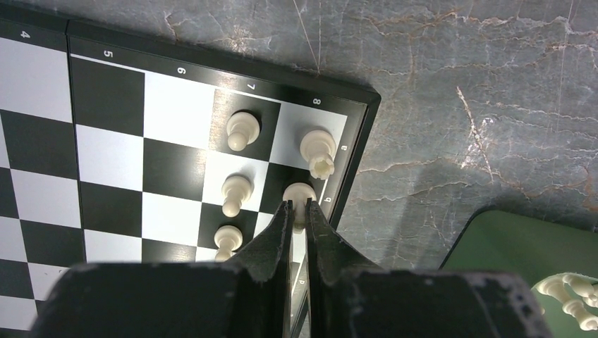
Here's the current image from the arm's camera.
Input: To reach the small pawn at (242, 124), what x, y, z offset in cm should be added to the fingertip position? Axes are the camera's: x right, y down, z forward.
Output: (-2.7, -3.9, -0.9)
